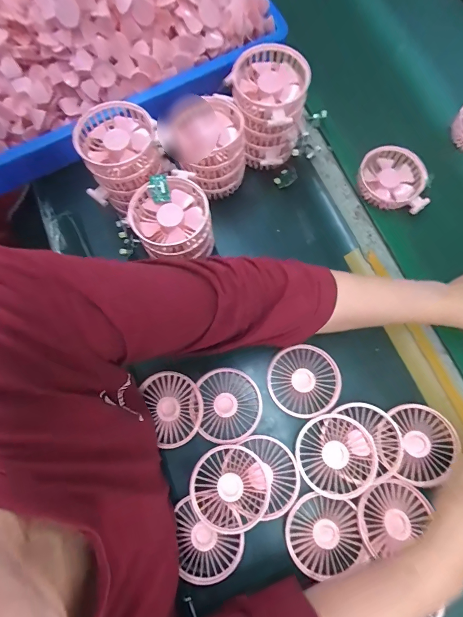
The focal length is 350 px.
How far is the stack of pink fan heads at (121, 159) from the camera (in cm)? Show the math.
Edges: (87, 111), (125, 216)
Physical span ≈ 14.3 cm
Span in pixels = sqrt((125 - 87)^2 + (216 - 111)^2) = 112 px
Depth = focal length * physical span / span in pixels = 350 * 14.3 / 112 = 44.7 cm
